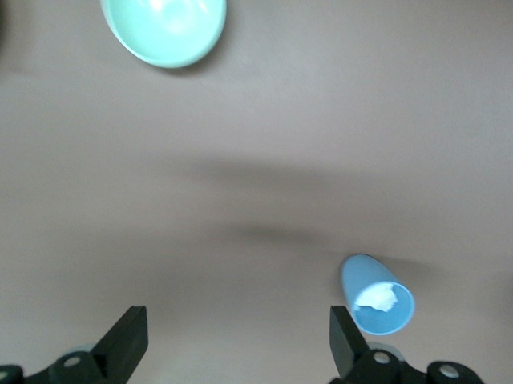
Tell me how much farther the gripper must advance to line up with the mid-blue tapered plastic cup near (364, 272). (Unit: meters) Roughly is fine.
0.25 m
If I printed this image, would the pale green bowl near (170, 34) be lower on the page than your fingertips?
no
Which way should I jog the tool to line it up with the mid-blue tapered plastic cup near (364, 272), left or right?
right
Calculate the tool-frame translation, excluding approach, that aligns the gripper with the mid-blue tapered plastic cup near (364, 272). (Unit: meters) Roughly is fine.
right: 0.15 m / down: 0.06 m
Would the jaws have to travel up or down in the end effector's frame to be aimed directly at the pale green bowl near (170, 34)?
up
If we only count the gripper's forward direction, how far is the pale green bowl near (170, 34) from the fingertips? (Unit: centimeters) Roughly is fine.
25 cm
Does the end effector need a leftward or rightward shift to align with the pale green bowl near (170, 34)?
left
